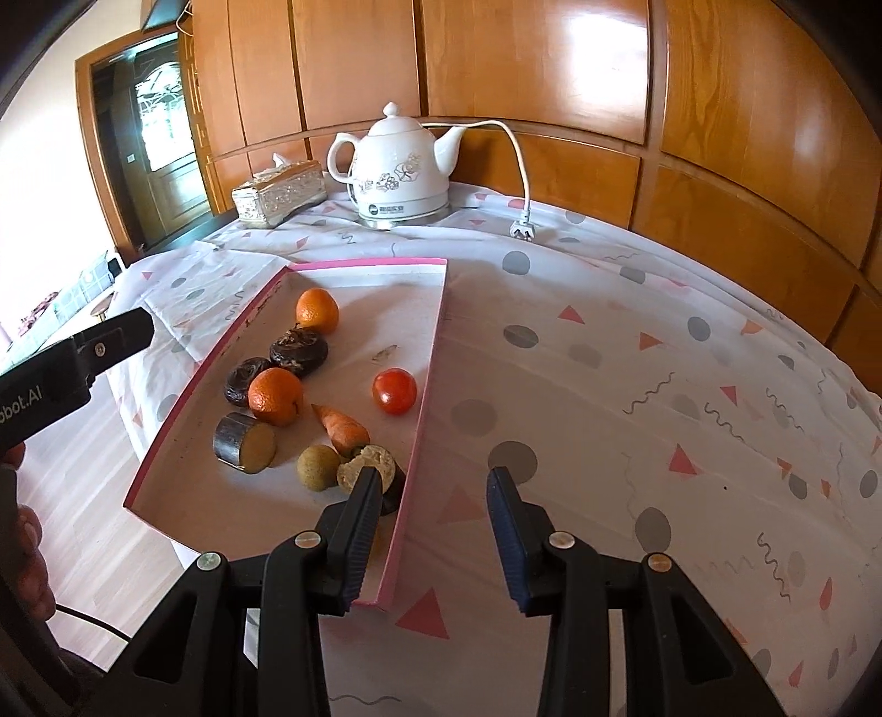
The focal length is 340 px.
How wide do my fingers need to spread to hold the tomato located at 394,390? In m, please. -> Maybe 0.029 m.
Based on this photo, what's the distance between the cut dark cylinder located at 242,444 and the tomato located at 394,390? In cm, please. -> I'd say 10.1 cm.
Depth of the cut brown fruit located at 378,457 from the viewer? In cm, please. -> I'd estimate 17.5 cm.
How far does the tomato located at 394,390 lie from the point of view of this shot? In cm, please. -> Maybe 21.3 cm.
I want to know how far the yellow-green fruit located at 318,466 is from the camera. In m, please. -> That's 0.176 m.
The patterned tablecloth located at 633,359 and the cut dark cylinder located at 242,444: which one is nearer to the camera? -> Closer: the cut dark cylinder
